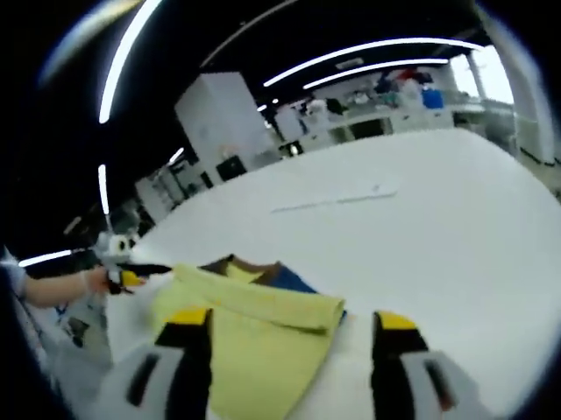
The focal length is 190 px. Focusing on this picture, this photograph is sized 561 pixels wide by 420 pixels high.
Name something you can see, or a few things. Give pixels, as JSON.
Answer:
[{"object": "white table", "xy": [455, 227]}]

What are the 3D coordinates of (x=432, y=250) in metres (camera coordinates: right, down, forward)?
(0.176, 0.030, 0.174)

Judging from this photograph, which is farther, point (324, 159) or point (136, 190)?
point (136, 190)

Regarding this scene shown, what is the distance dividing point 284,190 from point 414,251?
440 millimetres

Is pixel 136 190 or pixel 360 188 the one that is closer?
pixel 360 188

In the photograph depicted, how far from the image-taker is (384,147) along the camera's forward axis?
567 millimetres

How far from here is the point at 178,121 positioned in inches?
100.78

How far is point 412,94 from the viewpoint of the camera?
134.0 centimetres

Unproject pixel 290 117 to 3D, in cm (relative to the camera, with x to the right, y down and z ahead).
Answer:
(2.1, -142.8, 211.3)

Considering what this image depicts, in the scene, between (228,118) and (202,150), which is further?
(202,150)

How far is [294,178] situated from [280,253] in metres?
0.401

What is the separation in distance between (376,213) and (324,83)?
622.1 cm

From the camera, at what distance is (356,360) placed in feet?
0.400

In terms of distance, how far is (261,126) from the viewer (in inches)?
116.12

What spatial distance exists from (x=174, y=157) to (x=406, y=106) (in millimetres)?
5719

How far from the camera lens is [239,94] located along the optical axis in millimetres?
2551

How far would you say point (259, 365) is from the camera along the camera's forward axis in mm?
145

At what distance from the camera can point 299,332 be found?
16.2cm
